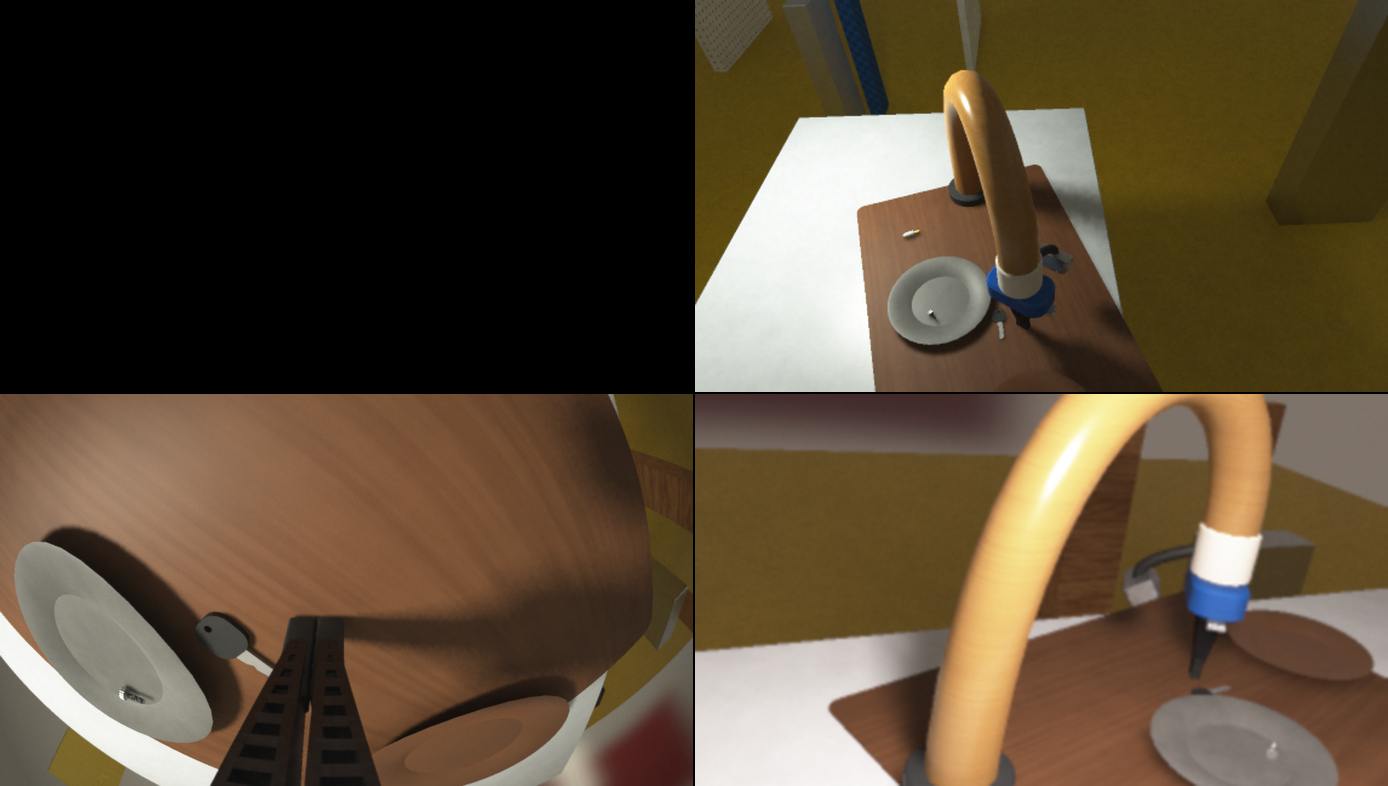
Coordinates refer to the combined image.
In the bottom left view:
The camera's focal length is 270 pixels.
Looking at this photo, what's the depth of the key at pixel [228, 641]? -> 10.9 centimeters
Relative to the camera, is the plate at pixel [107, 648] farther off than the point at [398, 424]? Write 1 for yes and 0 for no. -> 1
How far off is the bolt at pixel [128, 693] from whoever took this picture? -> 13.2 centimeters
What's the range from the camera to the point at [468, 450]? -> 7.1 centimeters
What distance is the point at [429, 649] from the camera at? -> 11.7 centimeters
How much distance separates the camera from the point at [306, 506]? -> 8.2 centimeters
